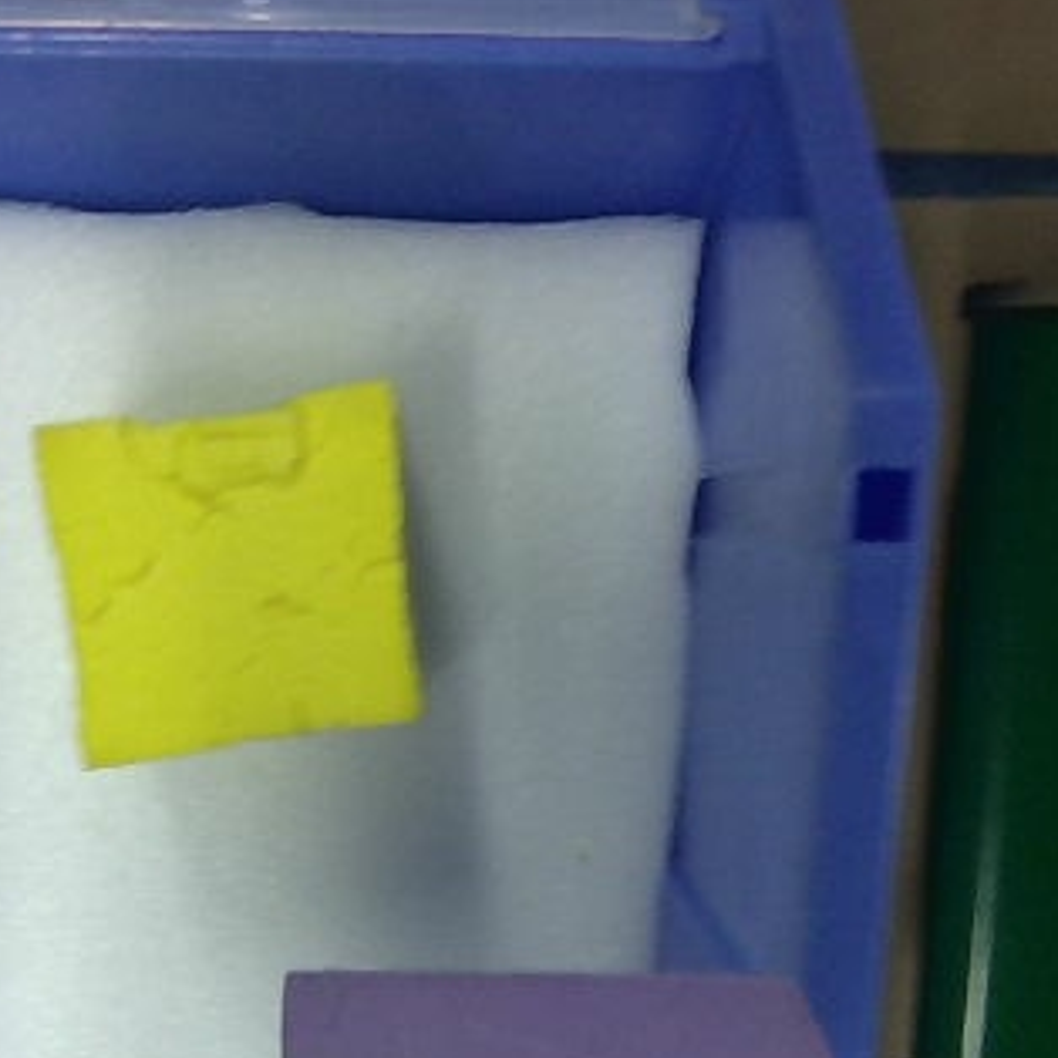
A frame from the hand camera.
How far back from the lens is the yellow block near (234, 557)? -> I'd say 0.297 metres.
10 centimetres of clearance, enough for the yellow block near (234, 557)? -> Yes.
